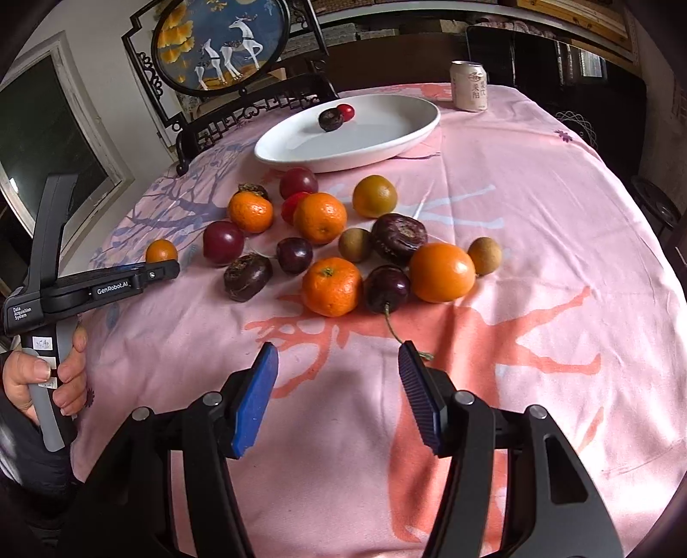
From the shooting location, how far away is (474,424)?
60 mm

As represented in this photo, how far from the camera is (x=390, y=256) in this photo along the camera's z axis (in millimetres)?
165

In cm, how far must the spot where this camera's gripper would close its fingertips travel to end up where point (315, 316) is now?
4.7

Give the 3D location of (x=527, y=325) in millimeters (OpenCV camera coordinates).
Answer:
(110, 26, 126)

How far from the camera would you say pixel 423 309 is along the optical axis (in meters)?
0.155

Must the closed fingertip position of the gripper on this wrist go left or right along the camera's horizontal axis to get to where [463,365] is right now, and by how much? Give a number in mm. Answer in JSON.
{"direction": "right", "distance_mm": 65}

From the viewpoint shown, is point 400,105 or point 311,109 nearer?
point 400,105

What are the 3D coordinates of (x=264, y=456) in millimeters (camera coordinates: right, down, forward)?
(-42, 98, 120)

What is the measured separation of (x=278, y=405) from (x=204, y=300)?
0.396ft

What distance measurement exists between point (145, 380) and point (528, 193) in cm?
37.8

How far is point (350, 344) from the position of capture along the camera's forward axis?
15.2cm

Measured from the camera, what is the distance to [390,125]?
33.1 centimetres

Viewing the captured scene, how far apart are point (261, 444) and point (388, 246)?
142mm

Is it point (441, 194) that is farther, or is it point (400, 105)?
point (400, 105)

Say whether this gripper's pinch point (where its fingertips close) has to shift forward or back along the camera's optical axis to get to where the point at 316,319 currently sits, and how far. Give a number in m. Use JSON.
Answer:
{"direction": "forward", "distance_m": 0.040}

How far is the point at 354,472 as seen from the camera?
0.348 ft

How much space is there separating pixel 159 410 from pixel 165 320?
8.7 centimetres

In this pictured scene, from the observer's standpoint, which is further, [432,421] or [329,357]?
[329,357]

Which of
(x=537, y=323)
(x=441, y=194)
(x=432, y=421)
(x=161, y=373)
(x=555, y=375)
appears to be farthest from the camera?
(x=441, y=194)

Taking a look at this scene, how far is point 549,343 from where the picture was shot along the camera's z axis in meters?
0.115

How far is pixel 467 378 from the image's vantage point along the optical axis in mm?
121

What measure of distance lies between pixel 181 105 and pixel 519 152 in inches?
67.65

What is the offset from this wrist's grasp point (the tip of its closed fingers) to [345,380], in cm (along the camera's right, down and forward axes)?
(0.2, 1.9, 1.0)

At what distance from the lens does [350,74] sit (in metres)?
0.929

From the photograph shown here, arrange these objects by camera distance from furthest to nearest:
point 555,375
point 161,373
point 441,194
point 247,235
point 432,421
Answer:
point 247,235 > point 441,194 > point 161,373 > point 555,375 > point 432,421

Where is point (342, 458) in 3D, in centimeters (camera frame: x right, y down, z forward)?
(0.1, 9.0, 11.2)

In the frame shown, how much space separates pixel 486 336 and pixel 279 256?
0.481ft
